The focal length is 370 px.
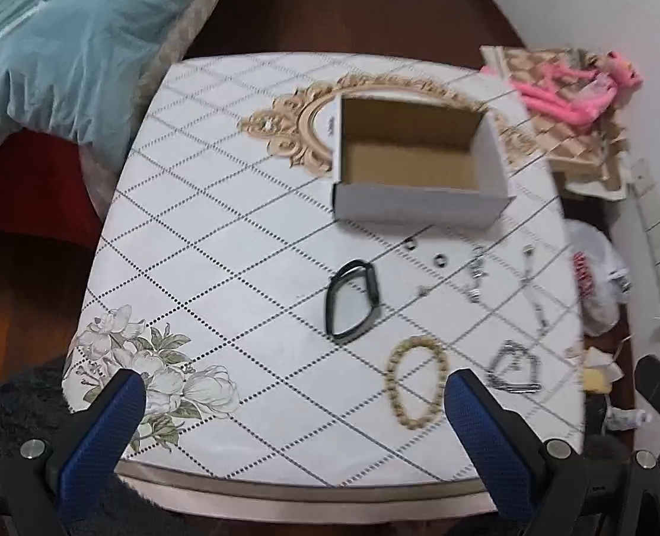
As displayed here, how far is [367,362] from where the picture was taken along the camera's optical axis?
0.32m

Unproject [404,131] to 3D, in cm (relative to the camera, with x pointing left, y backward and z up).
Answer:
(-8.8, -39.6, 15.7)

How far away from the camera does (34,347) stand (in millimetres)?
719

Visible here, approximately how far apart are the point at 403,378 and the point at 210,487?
20.4 cm

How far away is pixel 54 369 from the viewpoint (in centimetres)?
31.6

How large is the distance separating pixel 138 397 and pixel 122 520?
252mm

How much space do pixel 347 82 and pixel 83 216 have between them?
0.48m

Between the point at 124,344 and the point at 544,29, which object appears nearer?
the point at 124,344

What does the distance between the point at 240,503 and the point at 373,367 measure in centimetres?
17.7

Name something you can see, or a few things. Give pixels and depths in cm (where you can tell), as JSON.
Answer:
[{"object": "blue duvet", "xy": [41, 41], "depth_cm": 29.6}, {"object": "table", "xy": [230, 230], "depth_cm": 36.7}, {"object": "wooden bead bracelet", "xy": [414, 391]}, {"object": "heavy silver chain", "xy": [515, 373]}, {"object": "empty open cardboard box", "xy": [414, 165], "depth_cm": 40.2}, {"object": "black wristband", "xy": [352, 302], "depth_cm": 34.4}]

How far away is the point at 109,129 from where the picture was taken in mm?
375

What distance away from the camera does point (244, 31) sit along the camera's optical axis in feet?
3.96

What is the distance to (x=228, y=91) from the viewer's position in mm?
446

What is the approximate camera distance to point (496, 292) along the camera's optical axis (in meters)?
0.35

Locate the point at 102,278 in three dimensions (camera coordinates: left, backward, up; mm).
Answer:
(247, -342, -12)

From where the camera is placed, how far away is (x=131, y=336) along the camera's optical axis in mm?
322

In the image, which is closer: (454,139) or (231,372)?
(231,372)

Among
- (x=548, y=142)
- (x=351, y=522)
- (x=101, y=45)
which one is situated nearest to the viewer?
(x=351, y=522)
